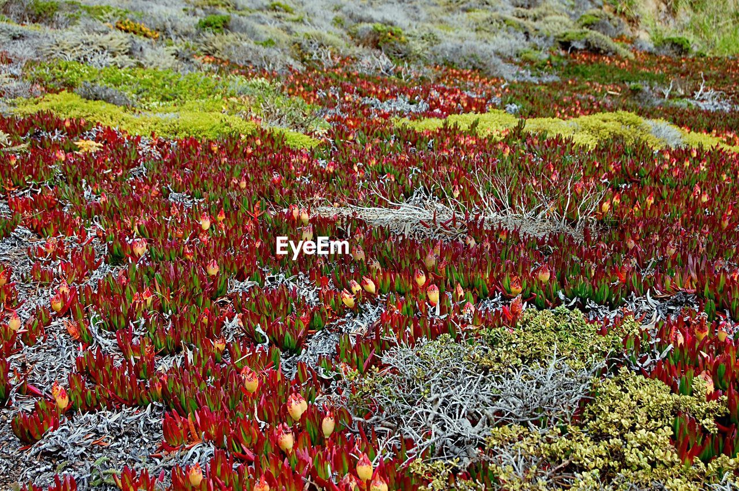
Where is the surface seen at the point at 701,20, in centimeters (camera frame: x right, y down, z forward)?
(1573, -1066, 2545)

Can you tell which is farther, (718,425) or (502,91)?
(502,91)

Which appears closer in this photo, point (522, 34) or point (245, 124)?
point (245, 124)

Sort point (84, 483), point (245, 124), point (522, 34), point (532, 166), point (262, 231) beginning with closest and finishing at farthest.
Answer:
point (84, 483) → point (262, 231) → point (532, 166) → point (245, 124) → point (522, 34)

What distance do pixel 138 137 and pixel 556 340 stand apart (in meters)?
6.09

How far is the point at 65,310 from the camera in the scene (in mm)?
3195

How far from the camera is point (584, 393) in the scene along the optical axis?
228cm

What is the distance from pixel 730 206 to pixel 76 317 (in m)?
4.99

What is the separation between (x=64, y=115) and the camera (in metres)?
7.63

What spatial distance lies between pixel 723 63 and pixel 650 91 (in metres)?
7.08

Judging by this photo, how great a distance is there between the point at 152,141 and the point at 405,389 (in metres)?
5.70

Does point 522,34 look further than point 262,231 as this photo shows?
Yes

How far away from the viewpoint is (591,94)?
12.8 m

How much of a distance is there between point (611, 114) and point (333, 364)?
317 inches

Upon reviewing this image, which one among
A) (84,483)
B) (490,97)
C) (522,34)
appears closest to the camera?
(84,483)

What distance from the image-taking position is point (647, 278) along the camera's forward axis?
3223 mm

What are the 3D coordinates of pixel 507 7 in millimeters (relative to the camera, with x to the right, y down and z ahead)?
(6813, -11721, 26500)

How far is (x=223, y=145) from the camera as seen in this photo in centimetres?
665

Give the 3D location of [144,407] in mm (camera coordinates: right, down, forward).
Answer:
(-1042, 750, 2486)

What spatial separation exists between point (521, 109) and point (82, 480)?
377 inches

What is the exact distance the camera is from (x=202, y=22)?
1559cm

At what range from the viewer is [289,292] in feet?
10.9

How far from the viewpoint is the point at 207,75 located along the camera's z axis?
10852 mm
